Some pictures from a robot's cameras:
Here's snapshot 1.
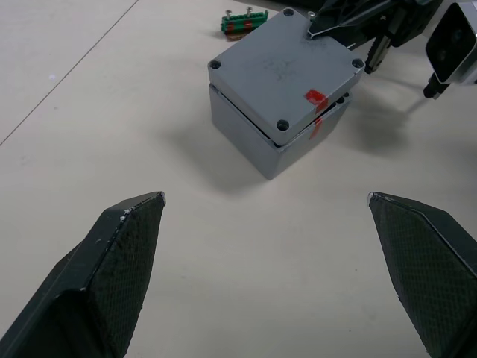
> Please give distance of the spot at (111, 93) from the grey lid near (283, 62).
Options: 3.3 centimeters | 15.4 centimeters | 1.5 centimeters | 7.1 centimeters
15.4 centimeters
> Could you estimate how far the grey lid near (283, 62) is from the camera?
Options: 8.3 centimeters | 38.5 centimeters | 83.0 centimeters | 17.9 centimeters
17.9 centimeters
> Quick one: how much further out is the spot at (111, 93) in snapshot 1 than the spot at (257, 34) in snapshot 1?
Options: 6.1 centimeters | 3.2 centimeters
6.1 centimeters
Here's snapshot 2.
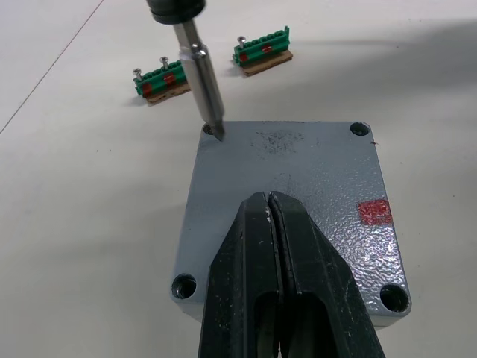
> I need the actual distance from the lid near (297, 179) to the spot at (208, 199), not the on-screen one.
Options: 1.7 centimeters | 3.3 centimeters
3.3 centimeters
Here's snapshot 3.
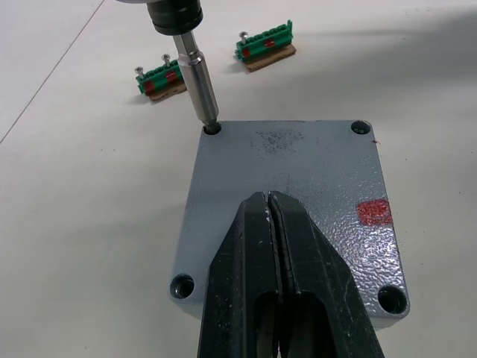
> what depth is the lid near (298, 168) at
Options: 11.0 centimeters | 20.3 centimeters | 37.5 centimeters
11.0 centimeters
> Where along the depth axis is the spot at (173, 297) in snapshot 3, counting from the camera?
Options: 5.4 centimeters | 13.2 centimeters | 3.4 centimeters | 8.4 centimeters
8.4 centimeters
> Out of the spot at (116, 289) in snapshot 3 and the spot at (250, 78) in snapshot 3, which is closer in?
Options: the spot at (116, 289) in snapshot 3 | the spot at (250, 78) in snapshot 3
the spot at (116, 289) in snapshot 3
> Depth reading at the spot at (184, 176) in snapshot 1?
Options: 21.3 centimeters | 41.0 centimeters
21.3 centimeters
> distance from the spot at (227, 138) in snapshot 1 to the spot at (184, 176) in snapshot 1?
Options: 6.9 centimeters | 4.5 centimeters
4.5 centimeters
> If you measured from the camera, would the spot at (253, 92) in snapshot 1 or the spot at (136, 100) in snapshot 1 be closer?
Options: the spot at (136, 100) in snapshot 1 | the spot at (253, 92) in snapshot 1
the spot at (253, 92) in snapshot 1
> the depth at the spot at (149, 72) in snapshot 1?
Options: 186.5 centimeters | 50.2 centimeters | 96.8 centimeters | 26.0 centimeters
26.0 centimeters
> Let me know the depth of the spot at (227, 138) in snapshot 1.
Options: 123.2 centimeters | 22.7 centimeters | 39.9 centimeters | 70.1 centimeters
22.7 centimeters
